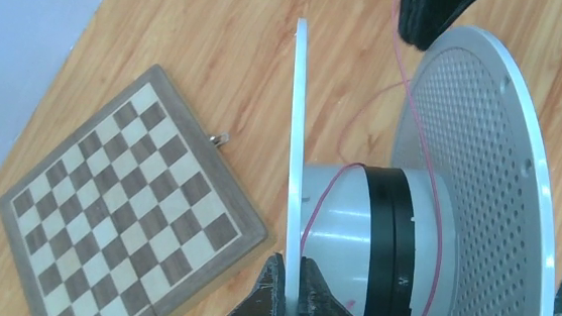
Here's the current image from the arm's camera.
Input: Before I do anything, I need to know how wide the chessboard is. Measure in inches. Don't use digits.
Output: eleven inches
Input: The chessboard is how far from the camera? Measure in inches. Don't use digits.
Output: nineteen inches
